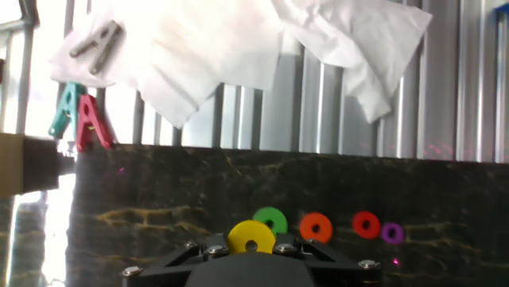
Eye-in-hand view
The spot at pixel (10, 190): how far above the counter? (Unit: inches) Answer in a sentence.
Its height is 0.6 in.
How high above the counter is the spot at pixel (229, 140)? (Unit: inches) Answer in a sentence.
Its height is 0.0 in.
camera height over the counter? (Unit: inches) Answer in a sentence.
It's 14.1 in up.
